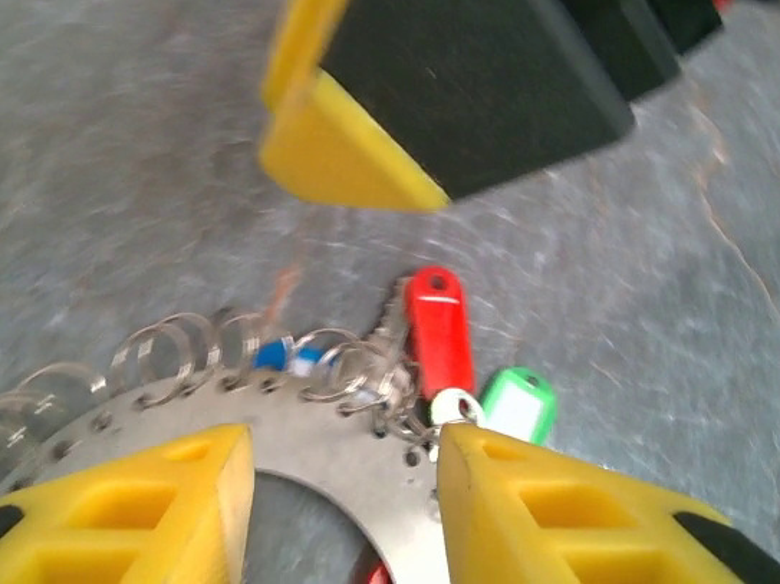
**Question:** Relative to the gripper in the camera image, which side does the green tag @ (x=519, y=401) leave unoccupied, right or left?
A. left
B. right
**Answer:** A. left

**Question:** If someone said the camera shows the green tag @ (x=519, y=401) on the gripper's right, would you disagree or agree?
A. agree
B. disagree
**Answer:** A. agree

